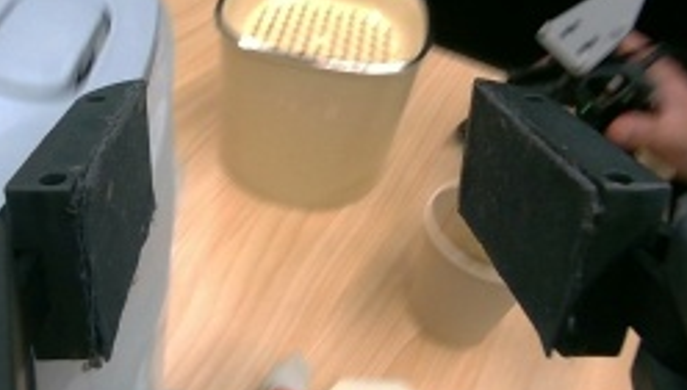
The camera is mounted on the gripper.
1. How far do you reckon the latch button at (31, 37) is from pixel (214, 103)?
Just about 410 mm.
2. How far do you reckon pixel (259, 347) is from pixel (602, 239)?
Just about 305 mm.
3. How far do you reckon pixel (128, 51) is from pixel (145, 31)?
Just about 10 mm.
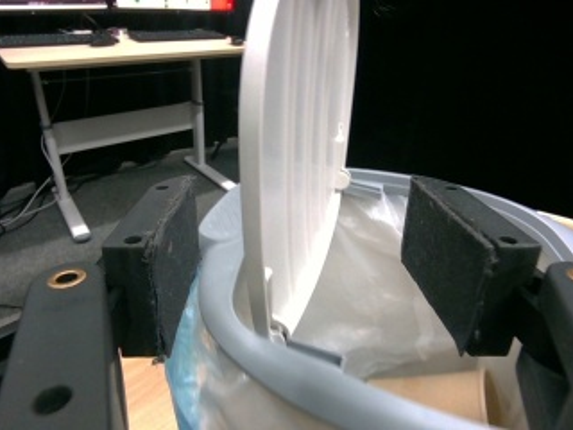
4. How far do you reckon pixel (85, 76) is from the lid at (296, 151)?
Just about 2069 mm.
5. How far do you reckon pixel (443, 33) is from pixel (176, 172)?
Just about 1553 mm.
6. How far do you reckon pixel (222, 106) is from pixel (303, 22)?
Just about 2394 mm.
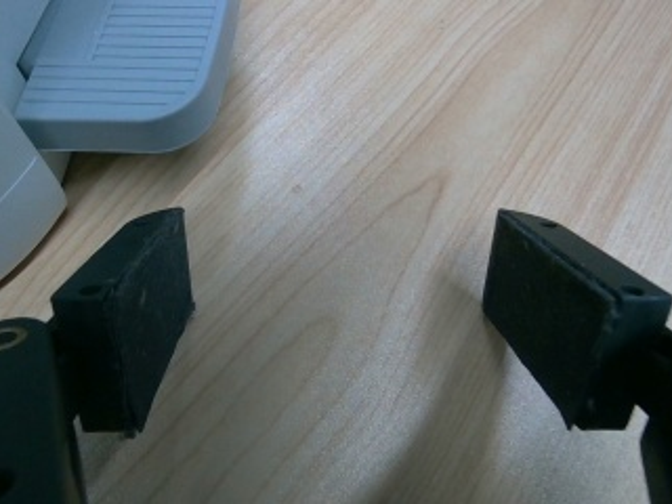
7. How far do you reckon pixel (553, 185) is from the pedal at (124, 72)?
Just about 109 mm.
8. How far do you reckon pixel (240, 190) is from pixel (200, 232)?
Just about 15 mm.
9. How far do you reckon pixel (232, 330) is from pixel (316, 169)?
Just about 48 mm.
